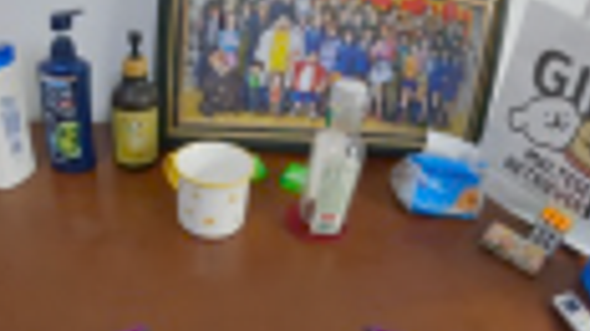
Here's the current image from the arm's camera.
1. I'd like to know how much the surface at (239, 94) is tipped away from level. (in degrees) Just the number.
81
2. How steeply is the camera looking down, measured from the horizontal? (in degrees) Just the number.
32
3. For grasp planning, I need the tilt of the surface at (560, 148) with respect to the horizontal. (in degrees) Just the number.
87
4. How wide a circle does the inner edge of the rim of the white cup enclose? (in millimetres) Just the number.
87
